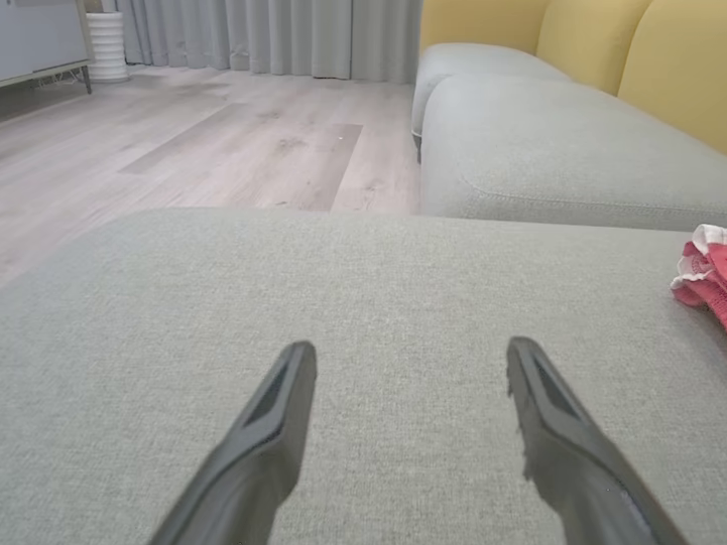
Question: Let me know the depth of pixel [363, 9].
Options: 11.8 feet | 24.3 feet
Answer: 11.8 feet

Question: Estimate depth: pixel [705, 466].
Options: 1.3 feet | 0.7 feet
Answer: 0.7 feet

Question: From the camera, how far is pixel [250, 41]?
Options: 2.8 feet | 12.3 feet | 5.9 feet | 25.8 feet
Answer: 12.3 feet

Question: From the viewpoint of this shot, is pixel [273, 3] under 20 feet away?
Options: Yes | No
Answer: Yes

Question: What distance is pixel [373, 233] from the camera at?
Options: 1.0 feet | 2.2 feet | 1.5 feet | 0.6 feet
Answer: 1.5 feet

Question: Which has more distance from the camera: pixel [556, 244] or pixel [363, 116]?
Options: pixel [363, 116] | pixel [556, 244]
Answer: pixel [363, 116]

